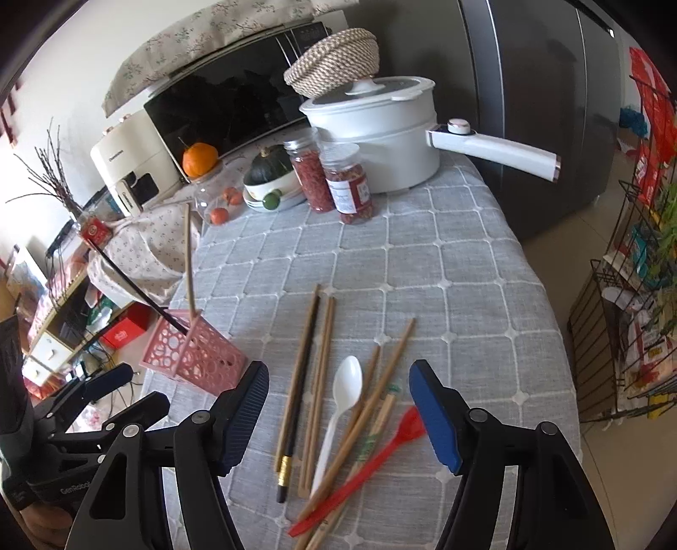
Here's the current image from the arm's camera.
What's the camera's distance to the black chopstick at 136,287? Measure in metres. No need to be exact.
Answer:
Estimated at 0.24 metres.
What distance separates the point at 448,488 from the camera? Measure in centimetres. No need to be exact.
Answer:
I'd estimate 17 centimetres.
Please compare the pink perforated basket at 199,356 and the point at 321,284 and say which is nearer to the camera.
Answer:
The pink perforated basket at 199,356, it seems.
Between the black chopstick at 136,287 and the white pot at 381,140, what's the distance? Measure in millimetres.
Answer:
Close to 381 millimetres.
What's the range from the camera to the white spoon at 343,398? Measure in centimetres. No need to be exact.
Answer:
It's 25 centimetres away.
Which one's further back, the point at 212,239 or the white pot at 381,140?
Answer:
That would be the point at 212,239.
